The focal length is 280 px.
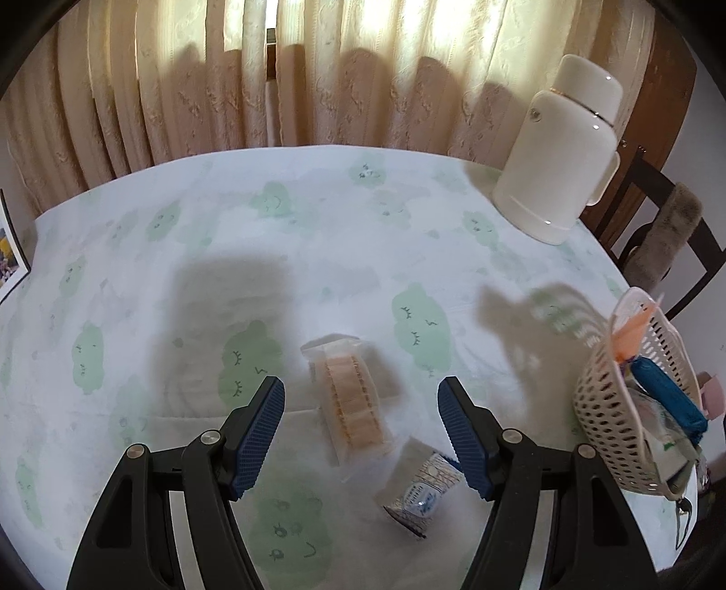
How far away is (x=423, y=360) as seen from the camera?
7.15 inches

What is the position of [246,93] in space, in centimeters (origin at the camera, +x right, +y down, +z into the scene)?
(-27.9, -52.0, 48.4)

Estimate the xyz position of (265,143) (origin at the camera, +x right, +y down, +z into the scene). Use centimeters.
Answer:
(-26.2, -44.8, 63.1)

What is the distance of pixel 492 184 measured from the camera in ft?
1.14

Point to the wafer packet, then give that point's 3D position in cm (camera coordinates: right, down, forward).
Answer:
(350, 404), at (-0.6, 5.1, 14.2)

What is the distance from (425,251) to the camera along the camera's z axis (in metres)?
0.24

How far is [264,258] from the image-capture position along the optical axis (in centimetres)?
21.6

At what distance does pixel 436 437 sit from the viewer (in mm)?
151

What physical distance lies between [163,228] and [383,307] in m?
0.23

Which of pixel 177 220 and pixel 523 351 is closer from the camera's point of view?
pixel 523 351

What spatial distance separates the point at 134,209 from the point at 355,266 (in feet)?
0.93

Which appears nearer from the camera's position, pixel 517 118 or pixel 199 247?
pixel 199 247

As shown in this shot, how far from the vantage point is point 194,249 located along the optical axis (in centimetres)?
21.4

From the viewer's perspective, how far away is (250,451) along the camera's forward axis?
0.242 feet

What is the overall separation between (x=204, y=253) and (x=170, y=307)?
0.06 metres

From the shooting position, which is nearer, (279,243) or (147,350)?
(147,350)

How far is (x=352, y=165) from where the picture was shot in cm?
30.7

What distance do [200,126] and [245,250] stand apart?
26.80 inches
